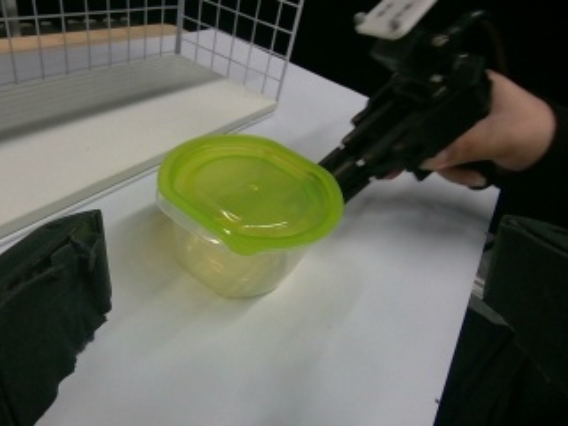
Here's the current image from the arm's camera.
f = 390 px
Camera-to-surface at 82,208 range? Answer in a sentence.
The depth at the surface at 82,208 is 0.254 meters.

Tell me which of the lime-green lid seen at 249,190 and the surface at 561,125 sits nearer to the lens. Answer in a sentence.
Between the lime-green lid seen at 249,190 and the surface at 561,125, the one closer to the camera is the lime-green lid seen at 249,190.

How much distance separates the camera from the surface at 471,73? Answer in a sentence.
The camera sees the surface at 471,73 at a depth of 0.240 meters.

depth check: the surface at 533,297 beyond the surface at 23,141?
No.

What's the camera depth reading for the surface at 34,126? Answer in a sentence.
The surface at 34,126 sits 0.288 meters from the camera.

Checking: how far is the surface at 169,96 from my camera right now? Answer in a sentence.
The surface at 169,96 lies at roughly 0.383 meters from the camera.

Calculate the distance from the lime-green lid seen at 249,190 to the surface at 533,297. Answer in a sentence.
From the lime-green lid seen at 249,190 to the surface at 533,297 it is 0.183 meters.

